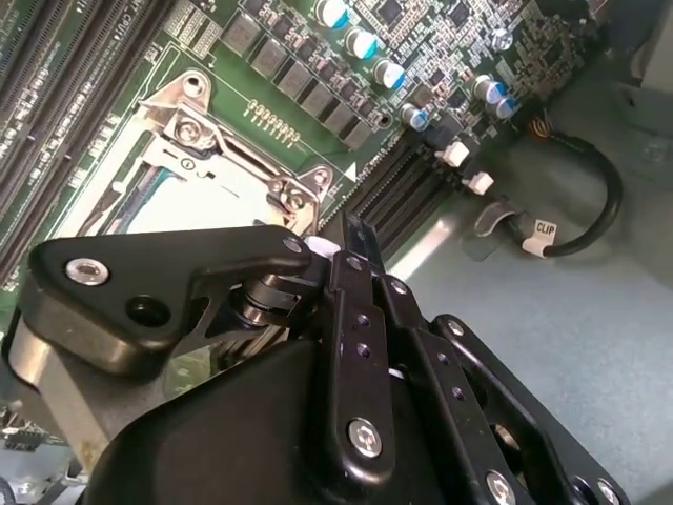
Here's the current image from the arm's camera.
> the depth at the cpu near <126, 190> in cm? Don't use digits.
Fourteen centimetres
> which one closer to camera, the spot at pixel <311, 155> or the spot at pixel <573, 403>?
The spot at pixel <573, 403>
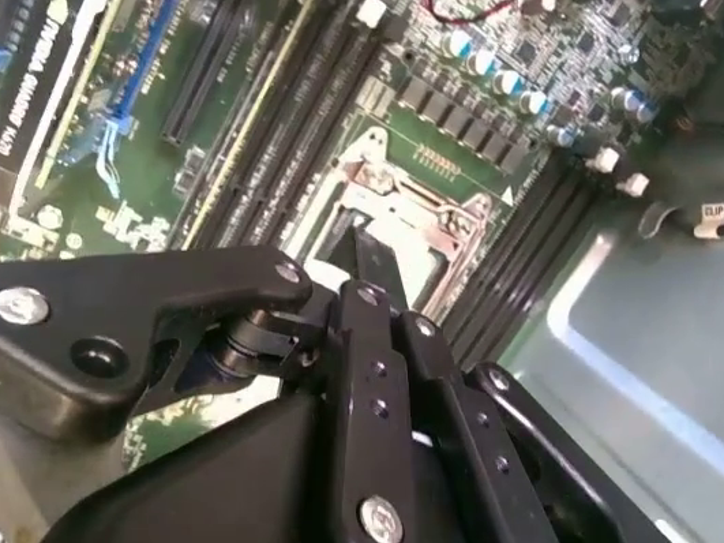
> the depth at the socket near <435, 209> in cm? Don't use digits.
Twenty-two centimetres
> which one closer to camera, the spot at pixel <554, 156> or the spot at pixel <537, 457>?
The spot at pixel <537, 457>
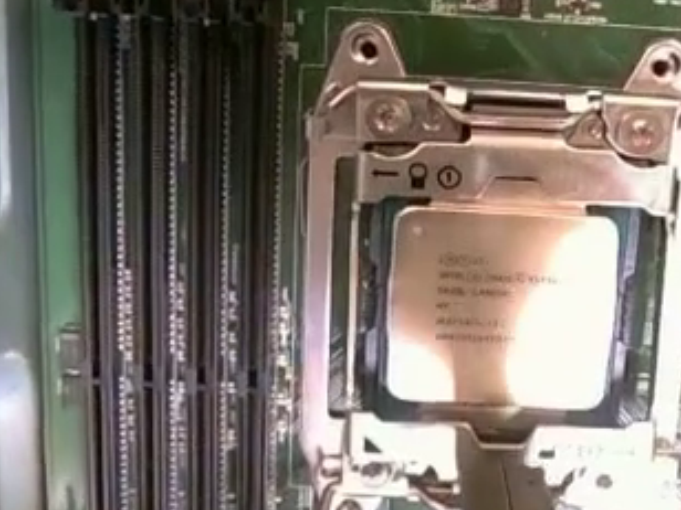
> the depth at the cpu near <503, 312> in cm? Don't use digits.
Sixteen centimetres
